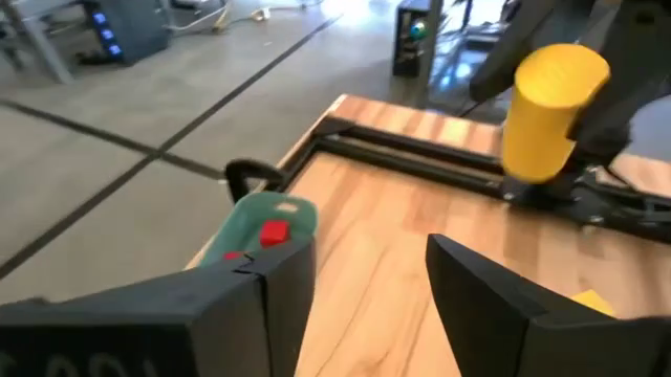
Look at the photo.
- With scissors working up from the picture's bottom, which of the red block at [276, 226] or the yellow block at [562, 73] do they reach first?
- the red block
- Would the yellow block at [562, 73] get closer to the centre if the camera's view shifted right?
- yes
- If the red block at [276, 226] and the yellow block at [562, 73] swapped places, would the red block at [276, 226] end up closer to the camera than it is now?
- yes
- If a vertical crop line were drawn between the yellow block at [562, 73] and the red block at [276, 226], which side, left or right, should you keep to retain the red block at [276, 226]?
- left
